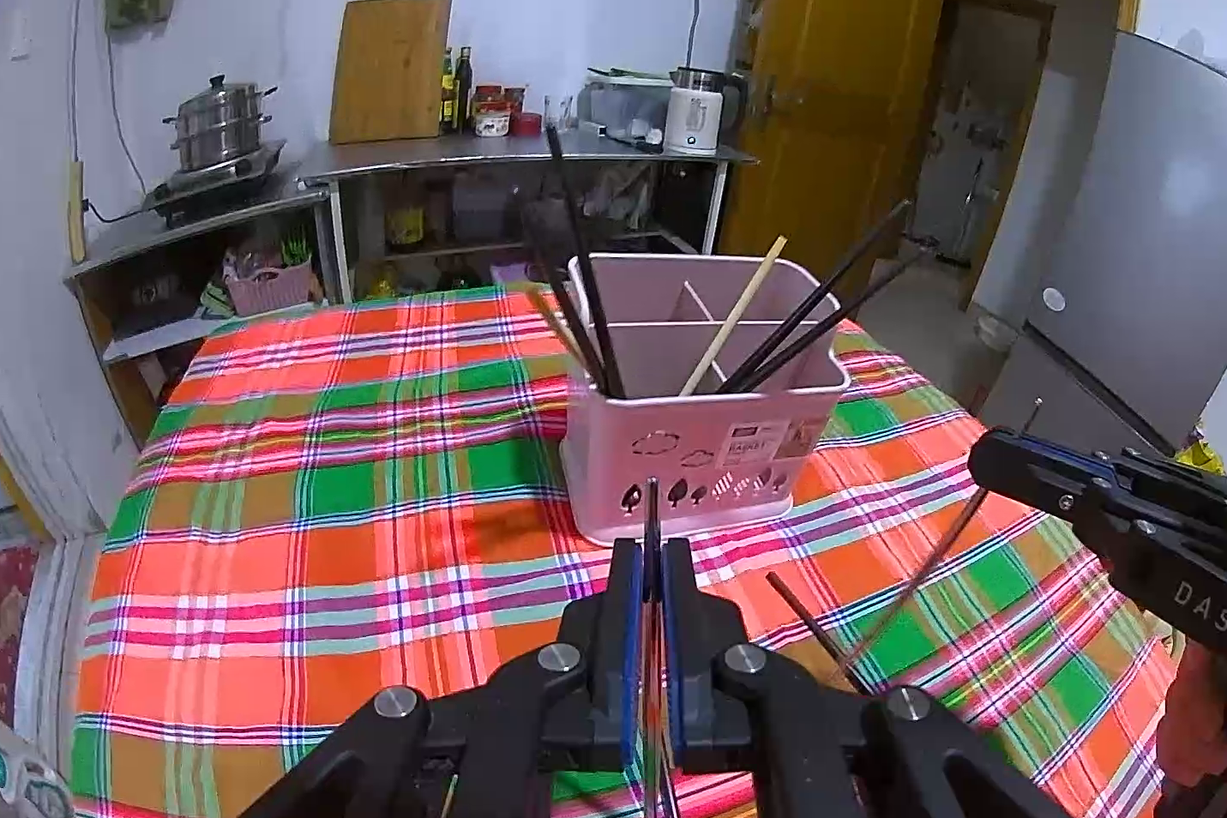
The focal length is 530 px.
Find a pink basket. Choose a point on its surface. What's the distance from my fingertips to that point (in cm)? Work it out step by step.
Where the fingertips would meet: at (654, 554), depth ≈ 13.1 cm
Pink basket: at (725, 458), depth ≈ 29.2 cm
Forward = object depth − fingertip depth = 29.2 − 13.1 = 16.1 cm
Right of the fingertips ≈ 4.0 cm
Down from the fingertips ≈ -1.2 cm
Straight-line distance = √(forward² + right² + down²) = √(16.1² + 4.0² + (-1.2)²) = 16.6 cm
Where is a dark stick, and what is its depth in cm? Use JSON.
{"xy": [610, 387], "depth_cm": 23.9}
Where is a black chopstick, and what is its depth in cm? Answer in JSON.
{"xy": [806, 307], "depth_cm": 24.5}
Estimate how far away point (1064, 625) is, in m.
0.28
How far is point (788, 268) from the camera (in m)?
0.32
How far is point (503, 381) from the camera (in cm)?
40.5
